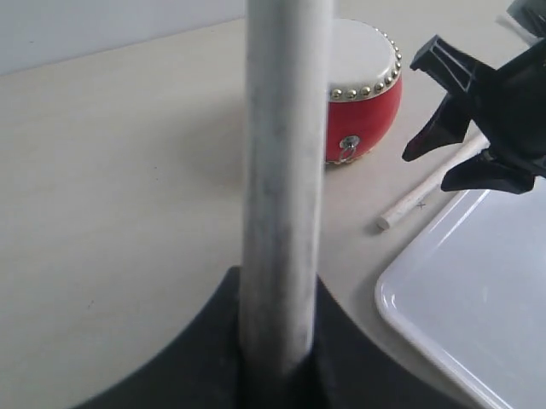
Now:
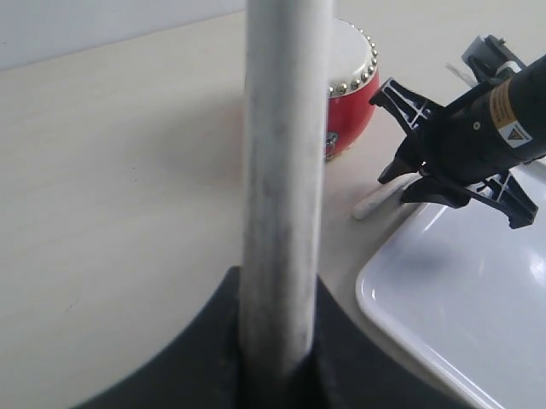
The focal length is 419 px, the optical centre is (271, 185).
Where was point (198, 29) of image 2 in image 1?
[220, 31]
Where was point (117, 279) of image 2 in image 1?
[137, 278]
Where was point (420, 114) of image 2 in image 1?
moved
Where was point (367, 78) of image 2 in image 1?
[390, 82]
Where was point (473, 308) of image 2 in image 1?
[495, 317]
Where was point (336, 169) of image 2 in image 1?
[356, 174]
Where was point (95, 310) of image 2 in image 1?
[115, 307]
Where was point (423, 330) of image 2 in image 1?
[444, 338]
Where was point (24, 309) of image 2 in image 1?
[46, 305]
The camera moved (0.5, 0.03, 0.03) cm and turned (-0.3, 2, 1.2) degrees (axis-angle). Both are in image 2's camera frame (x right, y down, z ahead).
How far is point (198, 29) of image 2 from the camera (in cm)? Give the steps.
In image 1: (220, 31)
Lens distortion: small
Without the rotation = (220, 31) rotated by (0.3, -2, -1.2) degrees = (202, 29)
Parallax in x = 202 - 198 = 4 px, too small to triangulate
Estimated depth ≈ 59.7 cm
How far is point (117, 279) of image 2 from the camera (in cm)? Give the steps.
In image 1: (137, 278)
Lens distortion: small
Without the rotation = (137, 278) rotated by (0.3, -2, -1.2) degrees = (123, 280)
Parallax in x = 123 - 117 = 6 px, too small to triangulate
Estimated depth ≈ 37.3 cm
